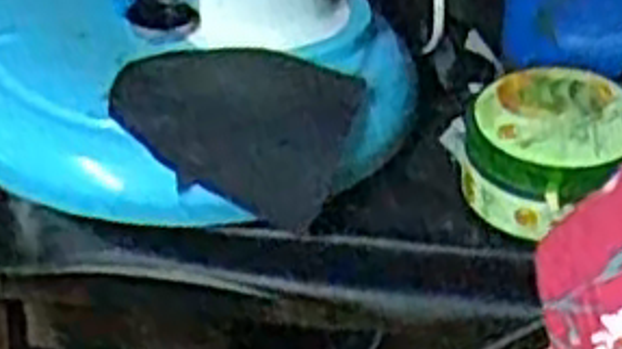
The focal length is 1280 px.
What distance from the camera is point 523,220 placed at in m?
0.699

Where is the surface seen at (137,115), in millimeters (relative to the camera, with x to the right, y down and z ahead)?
(-97, -33, 725)

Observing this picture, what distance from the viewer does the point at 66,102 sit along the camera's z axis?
2.396ft

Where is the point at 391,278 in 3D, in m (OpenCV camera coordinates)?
(0.046, 0.059, 0.727)

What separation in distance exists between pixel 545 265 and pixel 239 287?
1.365 ft

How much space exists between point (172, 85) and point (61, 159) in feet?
0.260

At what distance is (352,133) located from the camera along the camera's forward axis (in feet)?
2.500

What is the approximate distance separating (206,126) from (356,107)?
9.6 centimetres

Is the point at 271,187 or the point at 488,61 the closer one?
the point at 271,187

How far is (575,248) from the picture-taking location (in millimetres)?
329

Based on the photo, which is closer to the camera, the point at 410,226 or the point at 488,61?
the point at 410,226

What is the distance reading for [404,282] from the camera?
72.4cm

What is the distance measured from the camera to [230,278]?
2.409 feet

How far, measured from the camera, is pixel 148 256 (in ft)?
2.420

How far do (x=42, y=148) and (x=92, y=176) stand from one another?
0.032 m

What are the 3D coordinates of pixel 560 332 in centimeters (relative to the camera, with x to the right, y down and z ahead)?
(6.5, 4.1, 32.8)

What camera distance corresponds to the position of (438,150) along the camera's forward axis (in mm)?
809

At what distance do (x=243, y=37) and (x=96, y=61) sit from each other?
0.122 metres

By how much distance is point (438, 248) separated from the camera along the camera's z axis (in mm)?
732

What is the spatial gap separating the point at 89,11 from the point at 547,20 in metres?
0.276
